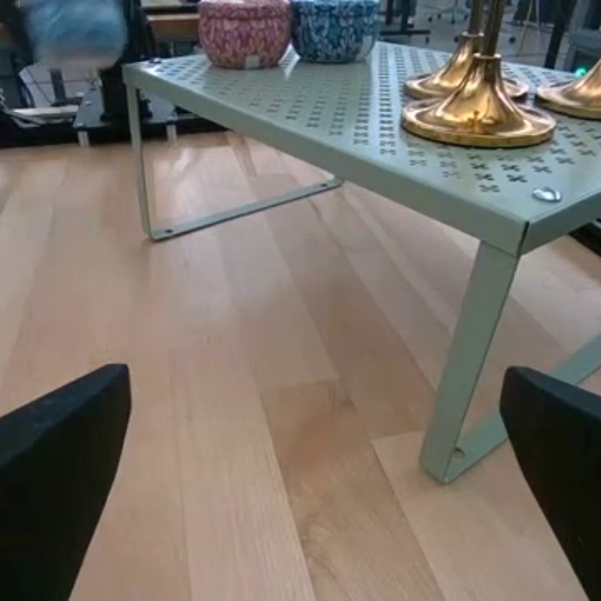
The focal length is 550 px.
> For this frame, decide whether the end effector is aligned with the pink tin at (246, 32) to within 4.3 cm.
No
> What movement along the gripper's own three axes takes its tips to the small blue patterned tin at (349, 40)?
4 cm to the right, 9 cm up and 31 cm forward
> How far forward is the pink tin at (246, 32), measured from the fingertips along where the gripper points?
29 cm
